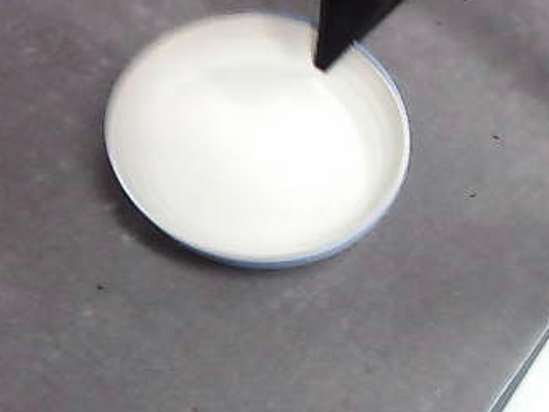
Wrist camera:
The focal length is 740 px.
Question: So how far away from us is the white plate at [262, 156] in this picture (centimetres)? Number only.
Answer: 57.2

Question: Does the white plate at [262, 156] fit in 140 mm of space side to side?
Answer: No

